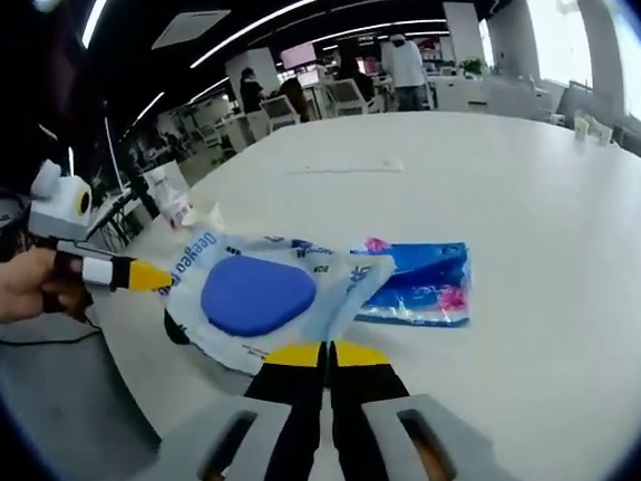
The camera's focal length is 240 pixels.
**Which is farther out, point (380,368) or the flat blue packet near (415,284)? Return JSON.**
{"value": "flat blue packet near (415,284)"}

